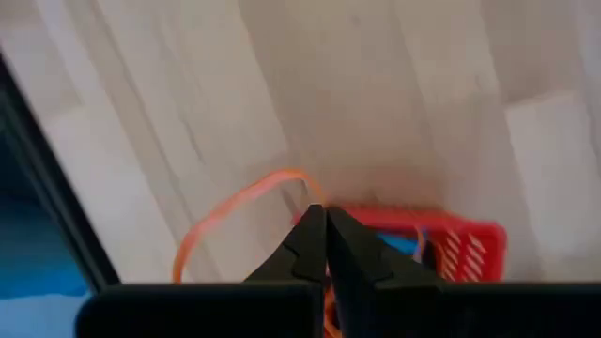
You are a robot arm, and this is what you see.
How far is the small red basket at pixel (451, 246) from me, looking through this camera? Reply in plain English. Along the camera's viewing axis, the small red basket at pixel (451, 246) is 7.8 in out.
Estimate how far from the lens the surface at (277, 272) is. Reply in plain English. The camera is separated from the surface at (277, 272) by 2.4 in.
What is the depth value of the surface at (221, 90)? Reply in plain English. From where the picture was taken, the surface at (221, 90) is about 8.5 in away.
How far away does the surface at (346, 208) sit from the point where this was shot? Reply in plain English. Seen from the camera, the surface at (346, 208) lies at a depth of 8.6 in.
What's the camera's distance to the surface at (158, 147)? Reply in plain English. As far as I can tell, the surface at (158, 147) is 9.2 in from the camera.
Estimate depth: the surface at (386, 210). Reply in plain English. As far as I can tell, the surface at (386, 210) is 8.5 in from the camera.
